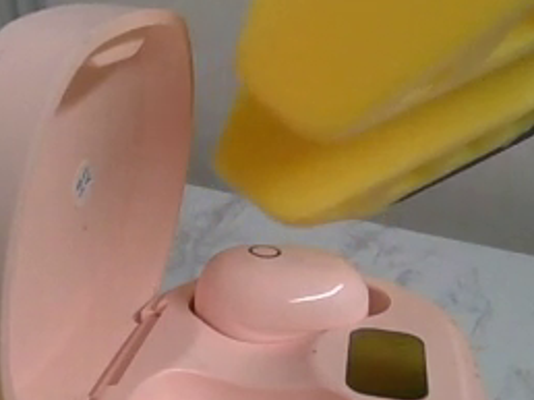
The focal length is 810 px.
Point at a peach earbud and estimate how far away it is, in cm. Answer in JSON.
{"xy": [261, 293], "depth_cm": 9.4}
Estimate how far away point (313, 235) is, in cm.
69.6
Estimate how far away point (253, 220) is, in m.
0.712
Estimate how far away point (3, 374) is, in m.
0.065
